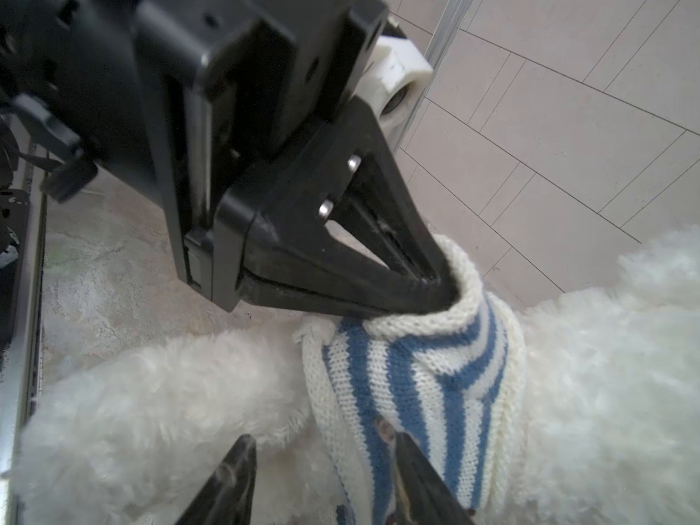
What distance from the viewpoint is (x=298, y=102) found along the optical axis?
7.8 cm

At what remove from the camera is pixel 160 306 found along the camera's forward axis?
299mm

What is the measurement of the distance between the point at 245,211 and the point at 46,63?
0.064m

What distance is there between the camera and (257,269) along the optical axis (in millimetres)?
82

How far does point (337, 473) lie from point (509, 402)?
65 mm

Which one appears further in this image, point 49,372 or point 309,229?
point 49,372

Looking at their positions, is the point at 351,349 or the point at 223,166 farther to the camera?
the point at 351,349

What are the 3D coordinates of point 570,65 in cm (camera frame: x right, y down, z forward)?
(37.0, -31.3, 57.5)

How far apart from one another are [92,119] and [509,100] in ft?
2.410

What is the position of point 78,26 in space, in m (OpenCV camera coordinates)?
(-0.066, -0.053, 0.068)

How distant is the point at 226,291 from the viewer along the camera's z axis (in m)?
0.097

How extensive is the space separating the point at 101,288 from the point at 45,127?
27.8 centimetres

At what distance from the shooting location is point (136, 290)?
298 mm

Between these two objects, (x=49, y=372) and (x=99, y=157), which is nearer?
(x=99, y=157)

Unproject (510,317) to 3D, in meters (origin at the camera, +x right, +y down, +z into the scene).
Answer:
(0.064, 0.022, 0.128)

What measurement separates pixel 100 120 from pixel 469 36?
2.668 feet

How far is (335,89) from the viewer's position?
90 millimetres

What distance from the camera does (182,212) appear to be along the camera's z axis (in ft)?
0.257

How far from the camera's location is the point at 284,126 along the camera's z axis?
76 mm

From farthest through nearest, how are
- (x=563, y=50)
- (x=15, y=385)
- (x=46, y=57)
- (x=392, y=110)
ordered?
1. (x=563, y=50)
2. (x=15, y=385)
3. (x=392, y=110)
4. (x=46, y=57)

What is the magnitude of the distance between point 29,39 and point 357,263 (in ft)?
0.323

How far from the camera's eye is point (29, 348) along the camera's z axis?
21.9 centimetres

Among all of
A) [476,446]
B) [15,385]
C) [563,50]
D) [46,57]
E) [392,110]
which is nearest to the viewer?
[46,57]
